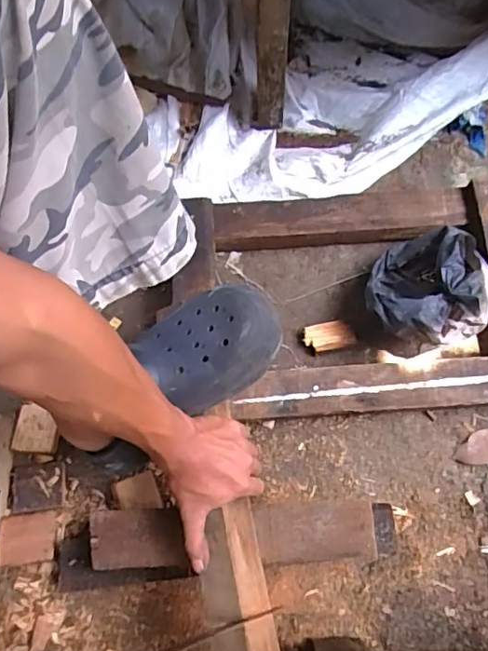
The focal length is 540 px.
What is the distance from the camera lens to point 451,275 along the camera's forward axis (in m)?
0.680

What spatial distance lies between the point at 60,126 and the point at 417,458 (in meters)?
0.612

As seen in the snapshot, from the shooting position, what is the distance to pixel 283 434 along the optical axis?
73.9cm

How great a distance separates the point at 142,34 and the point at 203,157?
0.868ft

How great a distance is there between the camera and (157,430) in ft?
1.561

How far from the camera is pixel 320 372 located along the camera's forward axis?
72.3 centimetres

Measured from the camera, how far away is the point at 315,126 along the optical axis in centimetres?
89.0

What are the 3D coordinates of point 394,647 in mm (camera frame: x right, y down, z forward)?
(184, 396, 657)

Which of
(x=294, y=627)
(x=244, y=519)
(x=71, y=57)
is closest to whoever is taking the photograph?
(x=71, y=57)

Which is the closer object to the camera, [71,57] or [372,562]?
[71,57]

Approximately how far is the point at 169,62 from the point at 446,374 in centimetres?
67.8

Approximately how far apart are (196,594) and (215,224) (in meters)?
0.497

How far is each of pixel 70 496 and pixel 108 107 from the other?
0.542 m

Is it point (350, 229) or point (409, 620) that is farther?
point (350, 229)

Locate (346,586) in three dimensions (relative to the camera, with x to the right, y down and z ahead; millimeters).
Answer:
(131, 332, 681)

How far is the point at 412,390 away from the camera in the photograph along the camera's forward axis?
0.706 m

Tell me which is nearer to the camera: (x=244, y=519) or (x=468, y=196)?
(x=244, y=519)

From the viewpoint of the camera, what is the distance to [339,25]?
0.932 meters

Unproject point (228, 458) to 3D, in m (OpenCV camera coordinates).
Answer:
(-0.016, 0.139, 0.561)

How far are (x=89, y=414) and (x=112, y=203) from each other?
0.154 m

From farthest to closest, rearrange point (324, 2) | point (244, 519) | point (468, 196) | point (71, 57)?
point (324, 2) → point (468, 196) → point (244, 519) → point (71, 57)

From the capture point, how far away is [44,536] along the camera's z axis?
2.218ft

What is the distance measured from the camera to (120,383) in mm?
402
